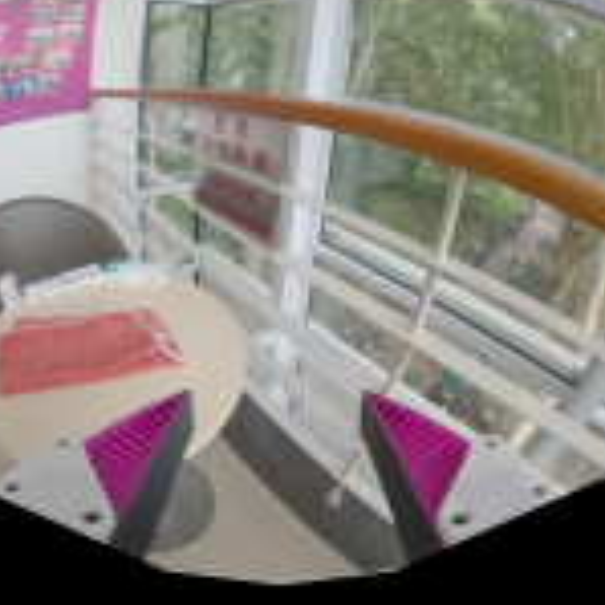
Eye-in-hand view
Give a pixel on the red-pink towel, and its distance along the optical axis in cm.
(95, 347), 58.0 centimetres

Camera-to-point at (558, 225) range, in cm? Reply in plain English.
Its depth is about 116.9 centimetres.

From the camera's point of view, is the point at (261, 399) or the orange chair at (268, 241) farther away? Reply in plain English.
There isn't an orange chair in this view.

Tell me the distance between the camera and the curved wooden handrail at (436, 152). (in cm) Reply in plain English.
43.5 centimetres.

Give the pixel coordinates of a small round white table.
(42, 408)

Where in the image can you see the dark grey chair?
(18, 265)

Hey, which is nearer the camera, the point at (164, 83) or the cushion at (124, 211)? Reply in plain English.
I'd need a view that shows the cushion, and this one doesn't.

